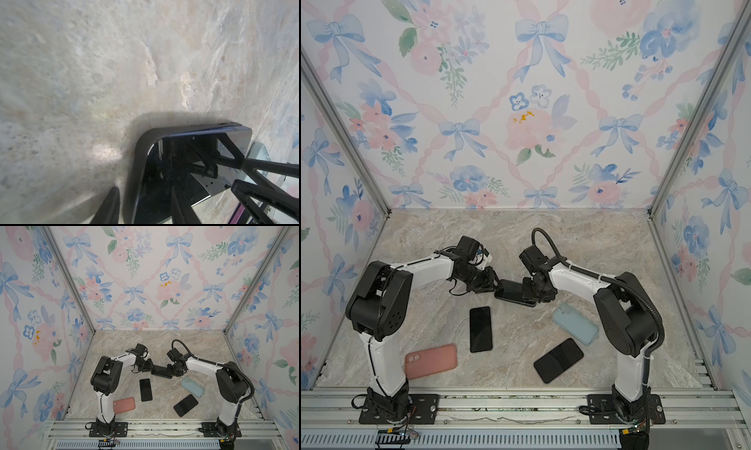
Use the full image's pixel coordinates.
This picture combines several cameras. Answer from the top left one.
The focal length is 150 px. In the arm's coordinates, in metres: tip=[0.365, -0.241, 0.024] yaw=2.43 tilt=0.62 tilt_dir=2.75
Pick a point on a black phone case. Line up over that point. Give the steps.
Black phone case: pixel (138, 161)
Where the gripper would land: (141, 192)
Error right in the picture ≈ 0.001 m
Error up in the picture ≈ 0.019 m
Picture right, in the arm's axes = (cos(yaw), sin(yaw)) = (cos(2.43), sin(2.43)) = (-0.757, 0.653)
Picture up, in the arm's axes = (-sin(yaw), cos(yaw)) = (-0.653, -0.757)
Move = error right · picture right + error up · picture up = 0.001 · (-0.757, 0.653) + 0.019 · (-0.653, -0.757) = (-0.013, -0.014) m
Goal = tip + move = (0.365, -0.241) + (-0.013, -0.014) = (0.352, -0.255) m
Distance to move = √((-0.013)² + (-0.014)²) = 0.019 m
Lined up before moving (within 0.02 m)? 0.019 < 0.02, so yes
